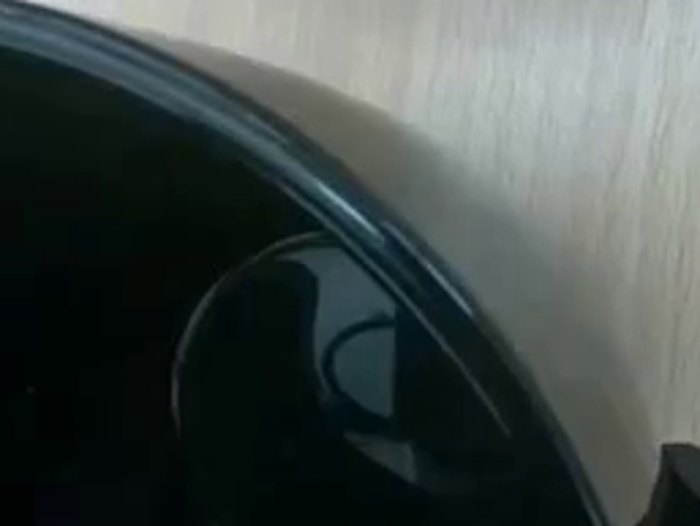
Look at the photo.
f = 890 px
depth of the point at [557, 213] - 13 cm
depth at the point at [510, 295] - 14 cm
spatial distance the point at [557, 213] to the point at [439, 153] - 2 cm
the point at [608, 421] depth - 14 cm
